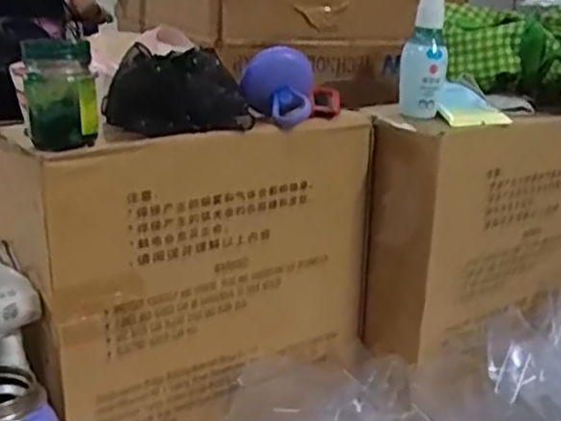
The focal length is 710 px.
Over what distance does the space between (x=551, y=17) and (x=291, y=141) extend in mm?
326

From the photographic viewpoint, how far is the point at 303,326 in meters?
0.62

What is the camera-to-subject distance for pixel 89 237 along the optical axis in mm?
481

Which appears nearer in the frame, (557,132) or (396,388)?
(396,388)

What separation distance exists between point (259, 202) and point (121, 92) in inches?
5.20

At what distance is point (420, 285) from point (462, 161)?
112 millimetres

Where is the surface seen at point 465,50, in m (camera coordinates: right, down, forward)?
(0.185, -0.159, 0.702)

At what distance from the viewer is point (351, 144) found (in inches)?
23.33

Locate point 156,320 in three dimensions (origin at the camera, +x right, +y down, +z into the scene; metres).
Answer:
(-0.093, 0.082, 0.532)

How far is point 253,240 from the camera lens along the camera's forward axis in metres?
0.57

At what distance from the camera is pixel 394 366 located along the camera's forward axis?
55.0cm

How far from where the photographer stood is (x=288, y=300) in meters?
0.60

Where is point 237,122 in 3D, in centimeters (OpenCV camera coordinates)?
(-3.2, -6.5, 52.5)

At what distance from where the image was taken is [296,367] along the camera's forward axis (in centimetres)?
62.6

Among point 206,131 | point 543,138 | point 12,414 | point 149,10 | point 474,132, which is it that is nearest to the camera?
point 12,414

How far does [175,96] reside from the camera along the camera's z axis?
19.61 inches

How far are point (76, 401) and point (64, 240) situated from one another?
12.0 centimetres

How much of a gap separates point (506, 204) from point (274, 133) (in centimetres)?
23.2

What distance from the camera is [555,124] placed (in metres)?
0.66

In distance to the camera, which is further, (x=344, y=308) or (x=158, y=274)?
(x=344, y=308)

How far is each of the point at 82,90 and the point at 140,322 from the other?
172 millimetres

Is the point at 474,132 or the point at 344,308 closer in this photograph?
the point at 474,132

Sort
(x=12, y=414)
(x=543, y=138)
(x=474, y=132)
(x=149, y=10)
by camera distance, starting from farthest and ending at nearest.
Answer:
(x=149, y=10) → (x=543, y=138) → (x=474, y=132) → (x=12, y=414)
